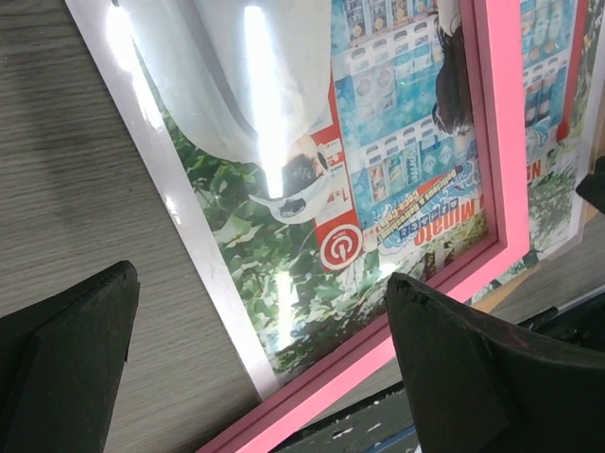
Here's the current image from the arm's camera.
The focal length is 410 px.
Would the surface at (589, 82) be more than 69 cm from the camera in this shot? Answer yes or no.
no
Need depth of the surface at (315, 376) from the camera. Use cm.
26.4 cm
Can you tell how far the surface at (223, 401) is from the camera in cm?
24.4 cm
Camera-to-surface at (346, 307) range in cm?
25.9 cm
Let me know the depth of the surface at (358, 176). Use cm.
21.8 cm
Q: distance between the surface at (358, 176) and the surface at (346, 307) in cm?
8.8 cm
Could you estimate how far the surface at (593, 26) is from the camera in cm?
26.3 cm
What's the spatial distance between the surface at (281, 151) and the surface at (315, 376) in cm?
15.2 cm
